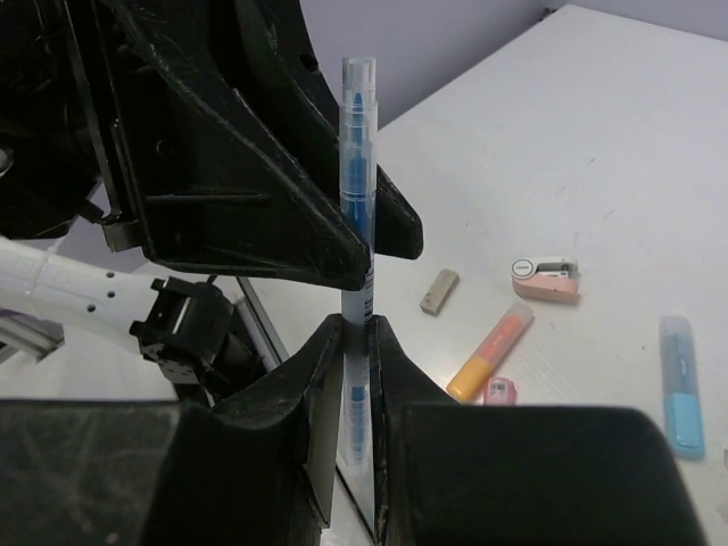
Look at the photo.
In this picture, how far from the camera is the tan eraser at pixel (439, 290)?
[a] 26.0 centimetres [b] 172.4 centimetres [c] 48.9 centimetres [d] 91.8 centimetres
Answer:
c
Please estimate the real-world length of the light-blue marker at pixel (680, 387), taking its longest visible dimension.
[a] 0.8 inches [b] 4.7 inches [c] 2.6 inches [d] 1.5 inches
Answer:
b
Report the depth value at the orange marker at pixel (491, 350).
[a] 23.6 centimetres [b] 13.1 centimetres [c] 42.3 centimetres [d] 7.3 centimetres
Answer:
c
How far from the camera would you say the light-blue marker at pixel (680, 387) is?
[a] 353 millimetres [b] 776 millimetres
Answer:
a
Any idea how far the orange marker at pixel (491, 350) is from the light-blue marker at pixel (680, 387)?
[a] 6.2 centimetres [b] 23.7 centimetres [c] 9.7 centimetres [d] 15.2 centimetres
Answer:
d
